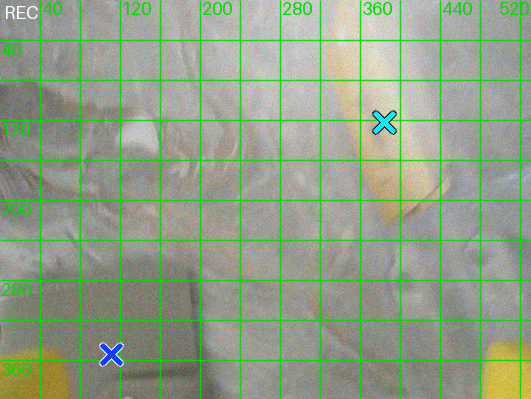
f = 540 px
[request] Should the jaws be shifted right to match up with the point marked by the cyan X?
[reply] Yep
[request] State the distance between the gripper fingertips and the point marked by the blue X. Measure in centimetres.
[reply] 14.5 cm
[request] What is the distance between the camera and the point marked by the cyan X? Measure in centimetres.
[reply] 19.1 cm
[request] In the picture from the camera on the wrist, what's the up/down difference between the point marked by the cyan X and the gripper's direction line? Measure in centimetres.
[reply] Up 0.6 cm
